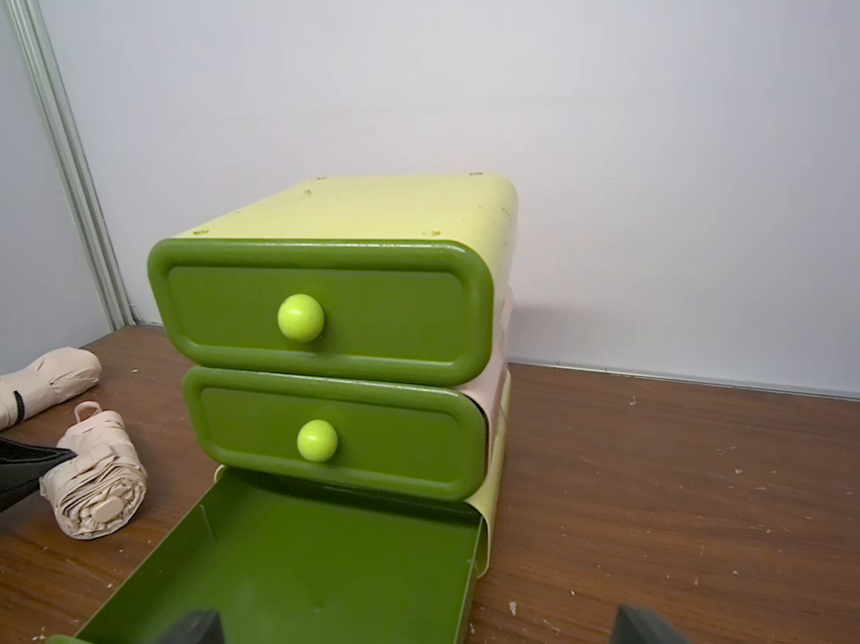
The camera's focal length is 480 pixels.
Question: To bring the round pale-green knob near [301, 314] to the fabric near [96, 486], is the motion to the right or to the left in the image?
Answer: left

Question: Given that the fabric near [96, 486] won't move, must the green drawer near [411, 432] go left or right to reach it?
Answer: left

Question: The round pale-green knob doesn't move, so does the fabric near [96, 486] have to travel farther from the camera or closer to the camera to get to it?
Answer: closer

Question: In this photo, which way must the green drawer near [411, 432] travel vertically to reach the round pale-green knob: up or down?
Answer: up

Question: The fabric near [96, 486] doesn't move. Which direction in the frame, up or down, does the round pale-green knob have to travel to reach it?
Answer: down

